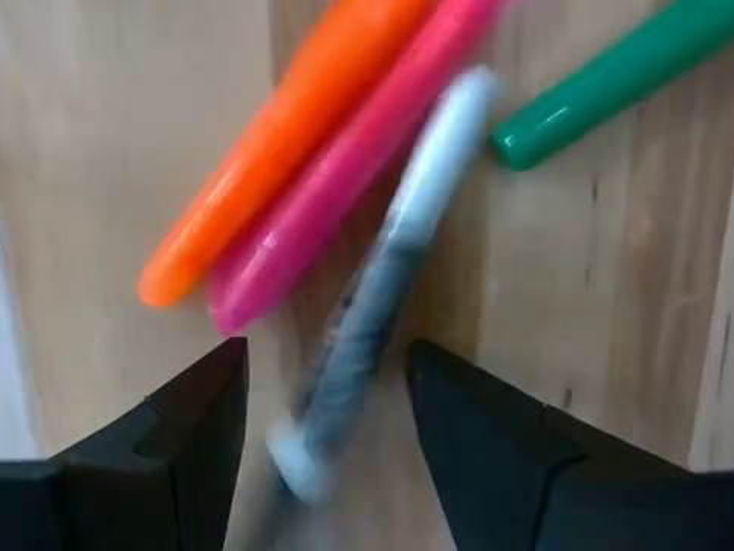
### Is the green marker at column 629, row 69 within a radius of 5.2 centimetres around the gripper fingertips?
No.

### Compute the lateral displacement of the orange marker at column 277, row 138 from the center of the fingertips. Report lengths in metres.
Left by 0.013 metres.

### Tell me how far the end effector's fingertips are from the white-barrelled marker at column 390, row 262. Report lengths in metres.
0.028 metres.

